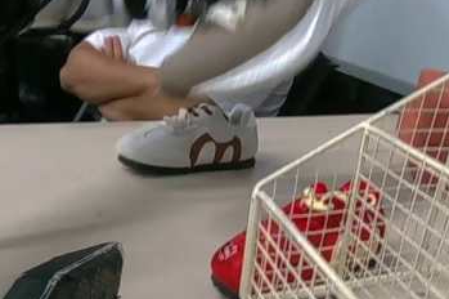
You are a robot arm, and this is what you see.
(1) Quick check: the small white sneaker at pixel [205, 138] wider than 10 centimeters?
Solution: no
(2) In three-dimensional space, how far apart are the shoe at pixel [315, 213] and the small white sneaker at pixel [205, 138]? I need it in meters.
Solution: about 0.214 meters
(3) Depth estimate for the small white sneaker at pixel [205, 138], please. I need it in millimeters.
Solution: about 538 millimeters
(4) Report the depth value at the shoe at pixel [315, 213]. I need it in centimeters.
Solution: about 36.5 centimeters
